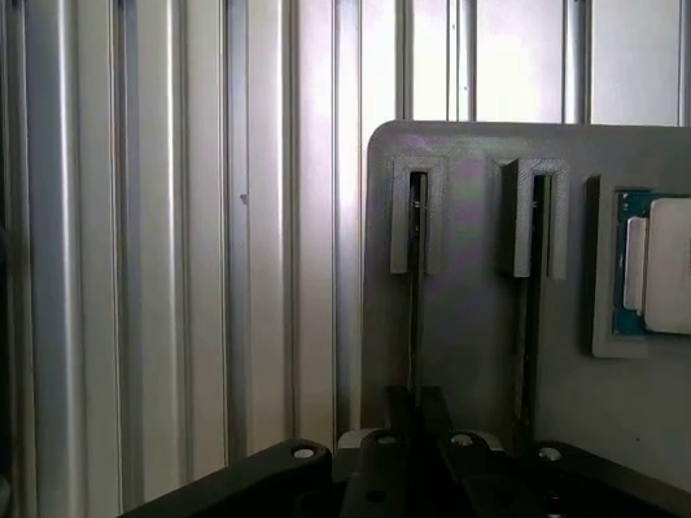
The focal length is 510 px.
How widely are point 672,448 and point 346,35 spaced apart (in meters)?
0.181

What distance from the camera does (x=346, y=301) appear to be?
0.184 meters

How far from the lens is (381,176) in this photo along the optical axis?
170mm

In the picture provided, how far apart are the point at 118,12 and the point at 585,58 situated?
169mm

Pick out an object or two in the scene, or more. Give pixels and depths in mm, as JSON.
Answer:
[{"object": "holder", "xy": [477, 358], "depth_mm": 170}, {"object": "table", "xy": [154, 254], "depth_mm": 189}]

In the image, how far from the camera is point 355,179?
0.595ft

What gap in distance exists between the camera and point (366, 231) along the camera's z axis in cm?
17.6

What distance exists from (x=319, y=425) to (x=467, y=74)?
13.6 cm

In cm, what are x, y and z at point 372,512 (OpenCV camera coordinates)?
(0.4, 4.0, 8.1)

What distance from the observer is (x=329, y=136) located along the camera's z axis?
0.596 ft

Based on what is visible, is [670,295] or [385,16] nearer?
[670,295]

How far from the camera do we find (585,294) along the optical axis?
16.4cm

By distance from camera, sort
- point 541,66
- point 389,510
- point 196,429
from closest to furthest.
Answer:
point 389,510 → point 541,66 → point 196,429

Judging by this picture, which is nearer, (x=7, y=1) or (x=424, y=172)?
(x=424, y=172)

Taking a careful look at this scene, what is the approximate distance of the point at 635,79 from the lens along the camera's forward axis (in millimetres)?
167

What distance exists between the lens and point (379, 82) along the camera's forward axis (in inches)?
7.00

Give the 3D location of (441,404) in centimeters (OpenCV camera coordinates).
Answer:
(2.5, 3.9, 13.5)

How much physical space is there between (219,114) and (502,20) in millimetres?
105
